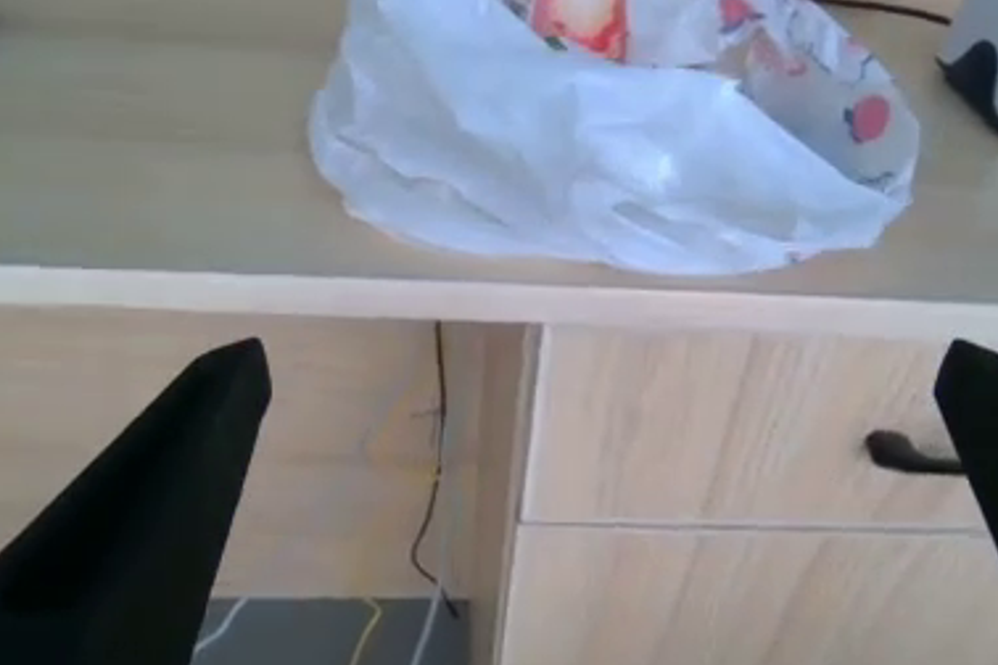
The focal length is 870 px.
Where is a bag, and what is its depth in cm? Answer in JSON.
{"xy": [513, 149], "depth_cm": 29.3}
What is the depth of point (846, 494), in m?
0.452
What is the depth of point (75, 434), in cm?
102.7
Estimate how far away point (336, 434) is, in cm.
105.6
